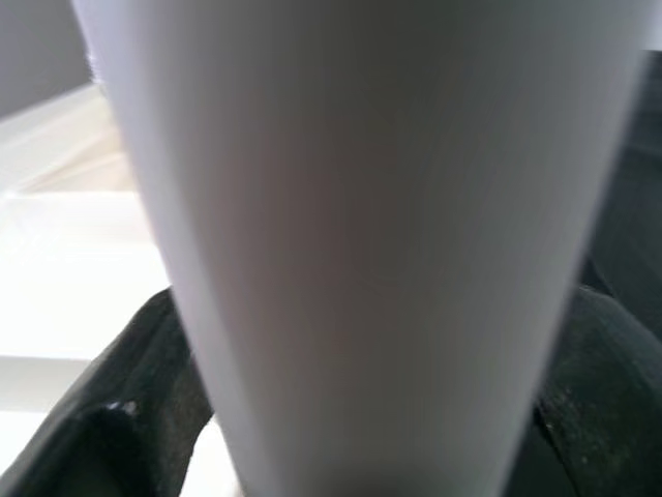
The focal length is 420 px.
[request] How much more remote from the camera is the point at column 570, row 470 than the point at column 491, row 96?
A. 72 mm B. 15 mm C. 25 mm D. 42 mm
[reply] C.
[request] Work out how far the point at column 547, row 439 is from the point at column 491, row 96.
A. 32 mm B. 114 mm C. 217 mm D. 60 mm
[reply] D.
[request] Camera-to-point at column 630, row 338 range?
A. 19 mm B. 28 mm C. 61 mm D. 41 mm
[reply] C.
[request] camera distance: the point at column 172, row 419 less than the point at column 390, row 16?
A. No B. Yes
[reply] A.
[request] What distance separates the point at column 594, row 480 from the camera?
A. 40 mm B. 98 mm C. 63 mm
[reply] C.
